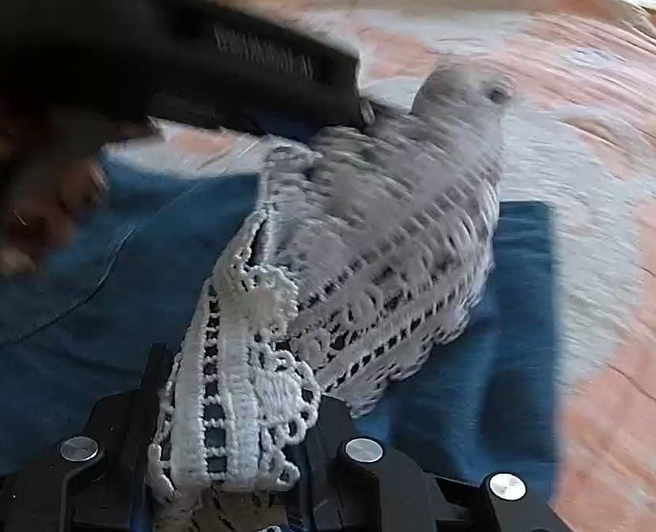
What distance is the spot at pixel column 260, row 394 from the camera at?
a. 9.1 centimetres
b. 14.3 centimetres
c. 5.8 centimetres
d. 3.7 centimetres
a

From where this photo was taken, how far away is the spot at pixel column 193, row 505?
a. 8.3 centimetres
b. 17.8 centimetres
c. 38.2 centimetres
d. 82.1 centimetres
a

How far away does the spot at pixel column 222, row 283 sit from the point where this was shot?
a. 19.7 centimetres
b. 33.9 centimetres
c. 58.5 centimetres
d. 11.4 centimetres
d

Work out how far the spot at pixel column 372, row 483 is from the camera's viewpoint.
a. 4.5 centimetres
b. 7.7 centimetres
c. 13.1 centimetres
b

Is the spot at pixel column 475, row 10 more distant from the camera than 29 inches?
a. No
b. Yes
a

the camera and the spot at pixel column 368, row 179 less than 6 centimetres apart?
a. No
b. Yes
a

